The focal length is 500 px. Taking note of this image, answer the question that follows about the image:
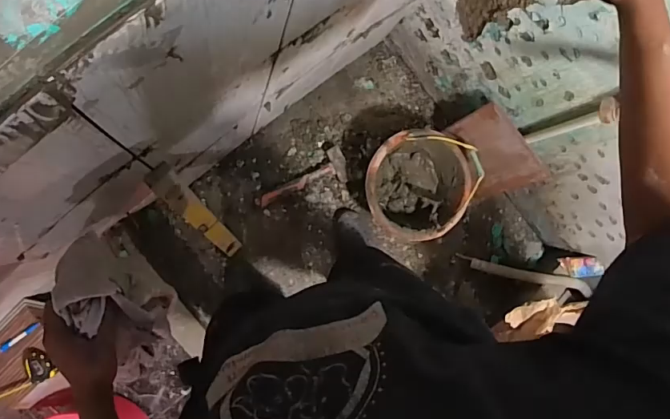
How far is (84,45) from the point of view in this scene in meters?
0.30

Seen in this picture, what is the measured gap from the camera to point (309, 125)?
1.42 metres

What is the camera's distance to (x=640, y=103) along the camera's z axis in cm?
32.9

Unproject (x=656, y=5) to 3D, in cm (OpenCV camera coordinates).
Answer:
(24.3, -14.7, 29.1)

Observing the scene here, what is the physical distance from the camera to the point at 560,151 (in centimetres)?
114.9

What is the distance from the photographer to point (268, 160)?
1.39 meters

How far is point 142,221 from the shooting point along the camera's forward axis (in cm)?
125.4

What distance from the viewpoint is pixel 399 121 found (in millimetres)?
1470

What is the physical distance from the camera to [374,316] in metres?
0.35

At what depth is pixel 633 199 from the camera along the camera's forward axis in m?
0.36
